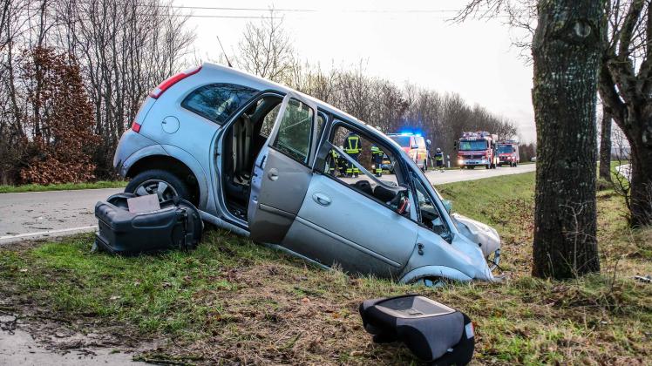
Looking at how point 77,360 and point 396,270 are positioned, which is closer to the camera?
point 77,360

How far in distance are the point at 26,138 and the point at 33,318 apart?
58.6 ft

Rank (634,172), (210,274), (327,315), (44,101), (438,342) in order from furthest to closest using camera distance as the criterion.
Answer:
(44,101) > (634,172) > (210,274) > (327,315) > (438,342)

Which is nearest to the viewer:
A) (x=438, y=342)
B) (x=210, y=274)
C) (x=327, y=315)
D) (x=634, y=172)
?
(x=438, y=342)

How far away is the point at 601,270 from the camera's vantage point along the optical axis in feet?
19.0

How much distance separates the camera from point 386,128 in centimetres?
5203

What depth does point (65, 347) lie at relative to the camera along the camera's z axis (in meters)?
3.07

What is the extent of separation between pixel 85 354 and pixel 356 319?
1.77 meters

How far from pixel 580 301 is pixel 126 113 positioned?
25.6m

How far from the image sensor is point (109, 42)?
26.0m

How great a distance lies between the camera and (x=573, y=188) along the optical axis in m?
4.93

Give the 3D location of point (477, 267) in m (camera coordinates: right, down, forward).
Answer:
(1.68, 0.94, 5.59)

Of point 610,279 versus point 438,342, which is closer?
point 438,342

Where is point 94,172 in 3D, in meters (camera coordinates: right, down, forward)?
(-9.70, -0.46, 21.11)

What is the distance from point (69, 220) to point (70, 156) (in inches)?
533

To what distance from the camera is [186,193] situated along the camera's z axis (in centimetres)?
601

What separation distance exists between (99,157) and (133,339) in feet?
66.2

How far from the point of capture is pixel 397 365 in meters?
2.94

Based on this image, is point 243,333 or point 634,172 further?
point 634,172

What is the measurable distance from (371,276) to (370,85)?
46565 millimetres

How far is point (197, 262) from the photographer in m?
4.98

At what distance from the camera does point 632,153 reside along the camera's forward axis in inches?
449

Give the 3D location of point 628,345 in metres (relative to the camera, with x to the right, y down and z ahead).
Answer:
(1.96, 1.05, 3.26)
